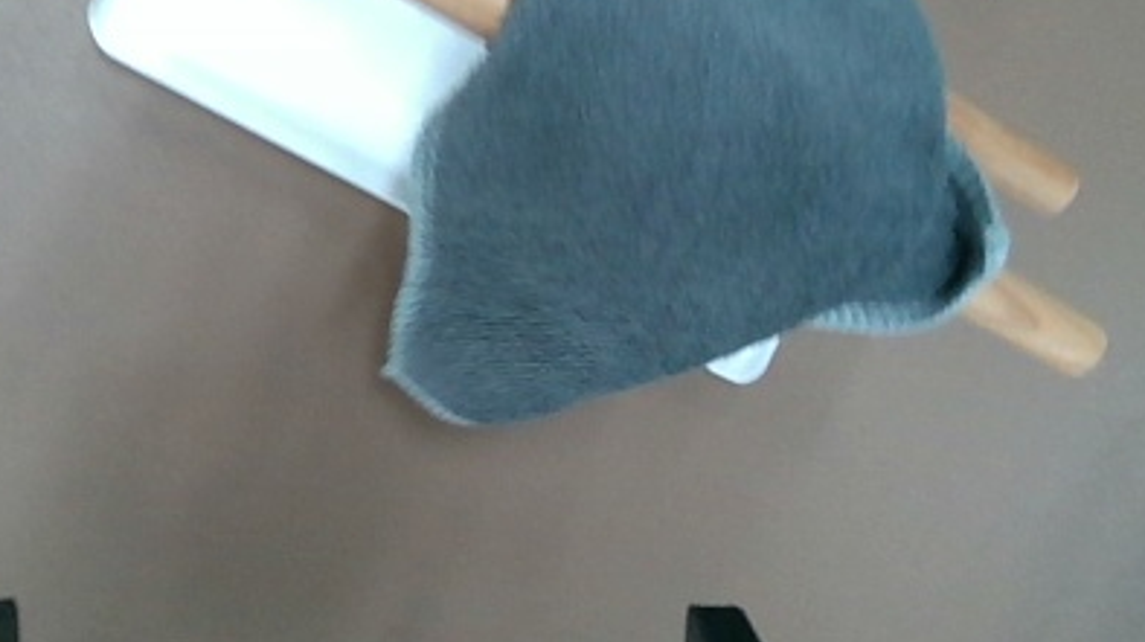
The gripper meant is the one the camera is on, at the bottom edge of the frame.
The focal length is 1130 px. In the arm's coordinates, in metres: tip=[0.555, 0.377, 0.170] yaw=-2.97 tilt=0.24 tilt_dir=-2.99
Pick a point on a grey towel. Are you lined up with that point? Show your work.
Grey towel: pixel (696, 158)
Going straight down, the gripper lands at: (253, 361)
Offset right in the image ≈ 0.079 m
Offset up in the image ≈ 0.063 m
Image right, in the arm's axes = (cos(yaw), sin(yaw)) = (cos(-2.97), sin(-2.97)) = (-0.985, -0.171)
Image up, in the arm's axes = (-sin(yaw), cos(yaw)) = (0.171, -0.985)
Move = offset right · image right + offset up · image up = 0.079 · (-0.985, -0.171) + 0.063 · (0.171, -0.985) = (-0.067, -0.076) m
Goal = tip + move = (0.555, 0.377) + (-0.067, -0.076) = (0.488, 0.301) m
Length of the move = √((-0.067)² + (-0.076)²) = 0.101 m
Lined up (within 0.02 m)? 0.101 ≥ 0.02, so no
